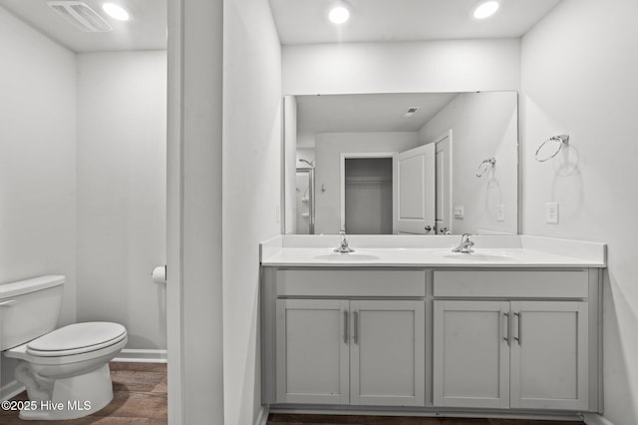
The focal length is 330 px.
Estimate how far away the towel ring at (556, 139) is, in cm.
194.8
